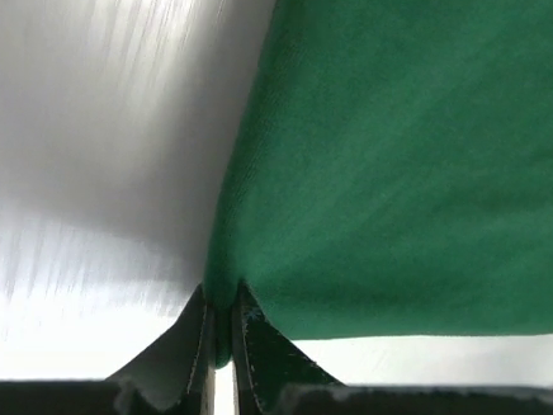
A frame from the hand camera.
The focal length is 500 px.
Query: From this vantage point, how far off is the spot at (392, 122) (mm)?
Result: 148 millimeters from the camera.
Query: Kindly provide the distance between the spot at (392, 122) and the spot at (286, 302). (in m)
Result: Roughly 0.067 meters.
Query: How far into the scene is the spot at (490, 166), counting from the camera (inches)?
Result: Its depth is about 7.1 inches.
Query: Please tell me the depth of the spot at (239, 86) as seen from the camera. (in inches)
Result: I'd say 4.7 inches.
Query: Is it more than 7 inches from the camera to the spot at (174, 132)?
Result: No.
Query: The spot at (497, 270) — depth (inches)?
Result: 8.8 inches from the camera.
